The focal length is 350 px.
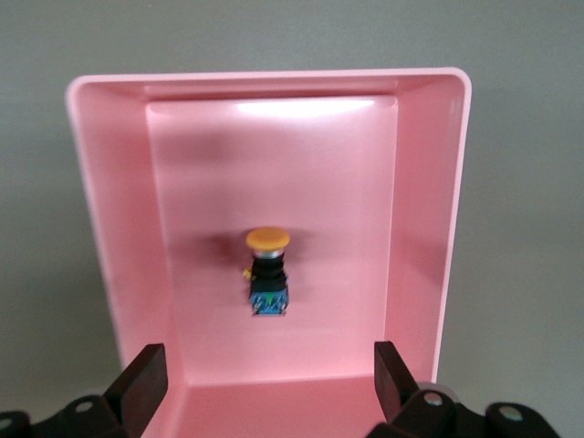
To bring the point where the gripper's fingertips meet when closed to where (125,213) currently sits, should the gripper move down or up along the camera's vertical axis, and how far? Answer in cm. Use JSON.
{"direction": "up", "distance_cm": 6.5}

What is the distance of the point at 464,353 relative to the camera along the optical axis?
399mm

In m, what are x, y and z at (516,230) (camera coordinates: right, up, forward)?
(0.226, -0.010, 0.357)

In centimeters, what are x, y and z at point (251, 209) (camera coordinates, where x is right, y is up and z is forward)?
(-4.0, 1.0, 33.3)

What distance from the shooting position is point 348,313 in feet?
1.226

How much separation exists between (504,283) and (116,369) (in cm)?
42.5

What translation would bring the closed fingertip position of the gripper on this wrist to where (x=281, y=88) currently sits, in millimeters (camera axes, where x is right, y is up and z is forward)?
(2, 156, 92)

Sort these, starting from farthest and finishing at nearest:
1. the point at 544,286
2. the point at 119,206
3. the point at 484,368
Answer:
the point at 484,368 → the point at 544,286 → the point at 119,206

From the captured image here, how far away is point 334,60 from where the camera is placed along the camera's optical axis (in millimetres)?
299

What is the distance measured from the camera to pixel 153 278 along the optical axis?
1.032 ft

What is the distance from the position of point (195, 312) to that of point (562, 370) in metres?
0.432

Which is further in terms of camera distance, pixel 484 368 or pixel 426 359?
pixel 484 368

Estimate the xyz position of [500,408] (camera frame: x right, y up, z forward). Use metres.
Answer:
(0.058, -0.053, 0.098)

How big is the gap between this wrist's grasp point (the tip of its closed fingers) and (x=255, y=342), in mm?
227

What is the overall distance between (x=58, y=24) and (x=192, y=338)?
306 mm

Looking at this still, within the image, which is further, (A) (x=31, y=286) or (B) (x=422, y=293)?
(A) (x=31, y=286)

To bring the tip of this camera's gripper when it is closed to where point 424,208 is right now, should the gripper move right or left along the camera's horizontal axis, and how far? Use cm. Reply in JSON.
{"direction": "right", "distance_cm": 11.8}

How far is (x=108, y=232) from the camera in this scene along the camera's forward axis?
0.246 m

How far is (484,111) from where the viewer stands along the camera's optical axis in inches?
12.55

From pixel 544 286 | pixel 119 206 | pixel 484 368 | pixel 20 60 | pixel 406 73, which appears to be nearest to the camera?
pixel 406 73

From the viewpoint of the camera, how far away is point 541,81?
314mm

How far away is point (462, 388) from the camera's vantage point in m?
0.414

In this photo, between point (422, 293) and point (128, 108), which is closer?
point (128, 108)

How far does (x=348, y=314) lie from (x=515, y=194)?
0.205 m

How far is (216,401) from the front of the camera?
0.374 m

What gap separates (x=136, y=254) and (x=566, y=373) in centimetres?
49.6

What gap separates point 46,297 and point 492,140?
1.497 ft
